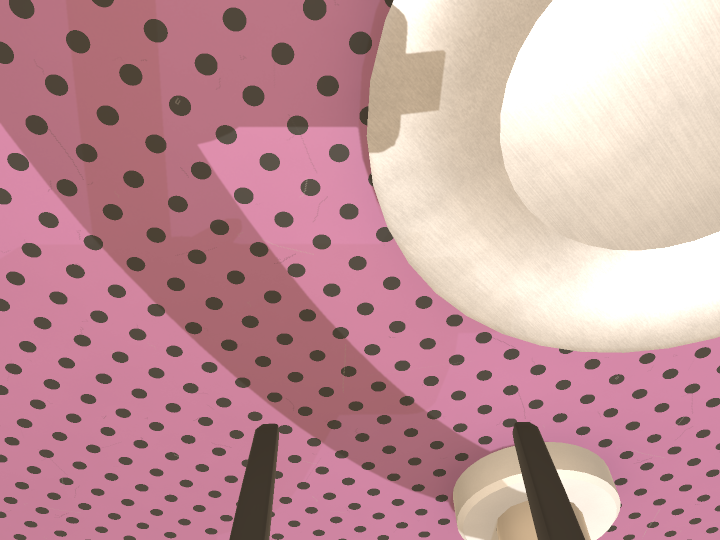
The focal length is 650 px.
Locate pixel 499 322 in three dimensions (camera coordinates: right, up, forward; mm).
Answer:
(58, -22, 267)

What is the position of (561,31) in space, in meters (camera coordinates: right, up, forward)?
(0.064, 0.076, 0.204)

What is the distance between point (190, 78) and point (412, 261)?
10.2 cm

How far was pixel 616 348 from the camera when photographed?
0.911ft

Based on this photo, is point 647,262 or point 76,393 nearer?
point 647,262

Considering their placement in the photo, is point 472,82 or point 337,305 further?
point 337,305

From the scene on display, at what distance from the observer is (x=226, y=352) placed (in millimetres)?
297

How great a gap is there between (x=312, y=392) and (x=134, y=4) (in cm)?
18.9

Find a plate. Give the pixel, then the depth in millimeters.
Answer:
(556, 164), 234 millimeters

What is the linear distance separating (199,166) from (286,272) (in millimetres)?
58

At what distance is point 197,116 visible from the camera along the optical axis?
0.224 meters

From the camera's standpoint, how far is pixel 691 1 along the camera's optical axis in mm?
200

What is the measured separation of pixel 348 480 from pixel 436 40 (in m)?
0.253

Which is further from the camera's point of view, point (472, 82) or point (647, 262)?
point (647, 262)

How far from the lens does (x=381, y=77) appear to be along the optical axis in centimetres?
20.0

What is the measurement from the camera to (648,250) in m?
0.260

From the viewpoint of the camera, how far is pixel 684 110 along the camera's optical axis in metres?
0.222

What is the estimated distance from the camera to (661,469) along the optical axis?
1.190ft
